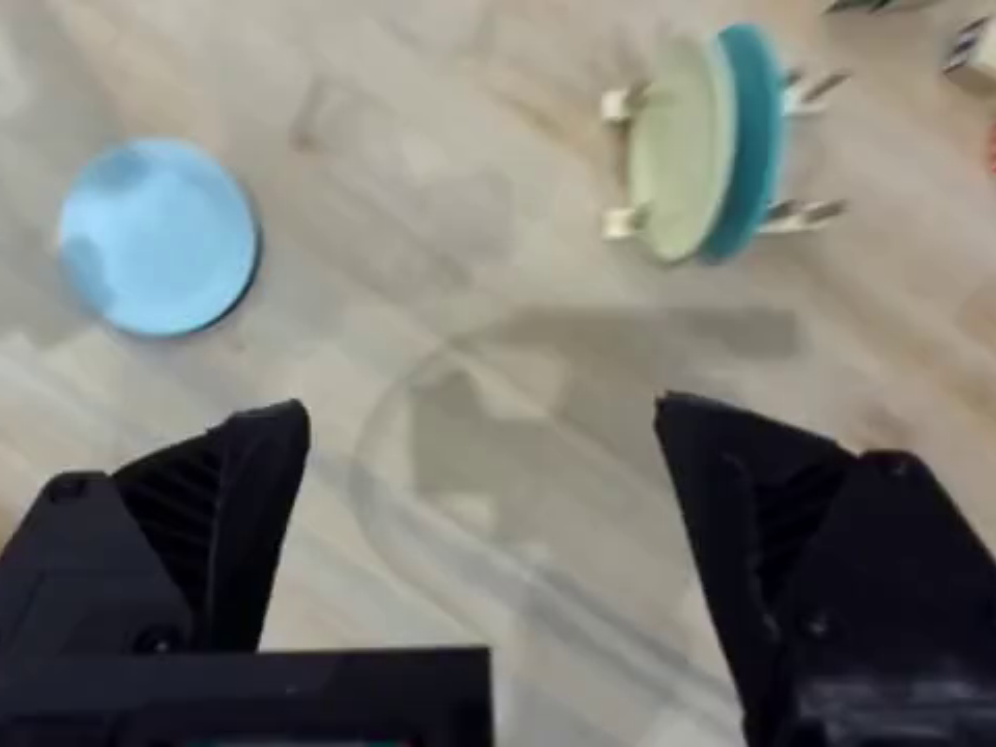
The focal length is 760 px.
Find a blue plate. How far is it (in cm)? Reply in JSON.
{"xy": [158, 225], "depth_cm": 44.9}
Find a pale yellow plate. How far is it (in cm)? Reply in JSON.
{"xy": [683, 125], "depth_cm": 37.6}
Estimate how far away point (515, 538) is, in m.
0.466
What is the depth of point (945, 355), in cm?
45.5
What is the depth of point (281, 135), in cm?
45.0
